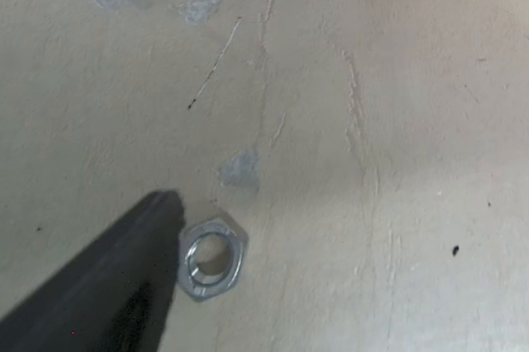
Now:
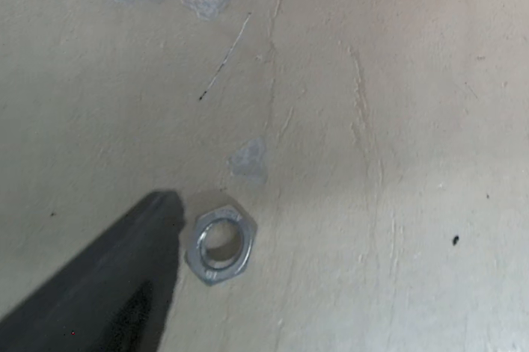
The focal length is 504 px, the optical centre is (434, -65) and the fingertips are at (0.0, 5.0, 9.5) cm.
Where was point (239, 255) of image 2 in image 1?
[229, 270]
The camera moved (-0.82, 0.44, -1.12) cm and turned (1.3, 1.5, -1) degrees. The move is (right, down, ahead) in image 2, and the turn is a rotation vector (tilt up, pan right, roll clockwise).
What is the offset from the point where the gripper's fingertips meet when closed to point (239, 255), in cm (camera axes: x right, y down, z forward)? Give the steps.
Match in image 1: (229, 270)
Lens distortion: small
Without the rotation = (229, 270) rotated by (-1.3, -1.5, 1) degrees = (204, 287)
Parallax in x = 204 - 239 = -35 px
Pixels from centre = 204 - 434 = -230 px
Depth = (focal length * move right - pixels from centre * move ahead) / parallax = (504 * (-0.82) - (-230) * (-1.12)) / (-35) = (-413.28 - 257.6) / (-35) = -670.88 / (-35) = 19.2 cm
Right of the camera ≈ -7.4 cm
Down from the camera ≈ 11.5 cm
From the fingertips = (right, down, depth) - fingertips = (-7.4, 11.5, 19.2) - (0.0, 5.0, 9.5) = (-7.4, 6.5, 9.7) cm
Between the fingers? no
